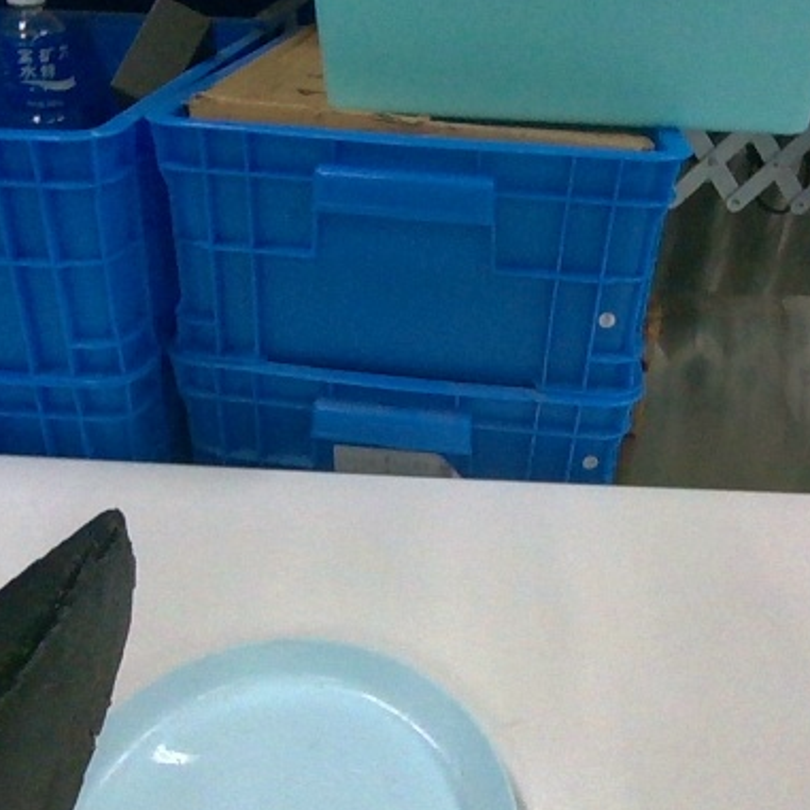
lateral and vertical TCP move to the tray at [294, 749]:
6.0 centimeters to the left / 26.1 centimeters down
the tray at [294, 749] camera range:
36.6 centimeters
